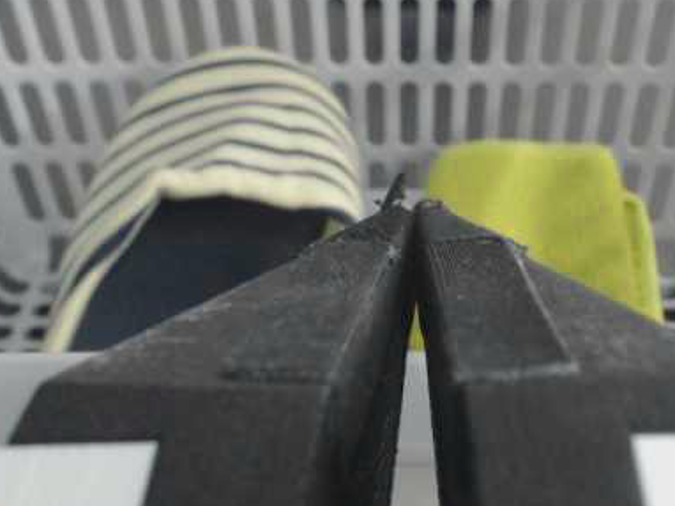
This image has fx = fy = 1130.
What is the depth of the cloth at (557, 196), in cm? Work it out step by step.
True size ≈ 9.2 cm
Edges: (458, 145), (654, 247)
Size in the image = sqrt((654 - 458)^2 + (247 - 145)^2) = 221 px
Depth = focal length * true size / size in the image = 1130 * 9.2 / 221 = 47.0 cm
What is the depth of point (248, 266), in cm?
39.8
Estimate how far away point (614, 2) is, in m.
0.467
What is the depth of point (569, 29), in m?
0.473
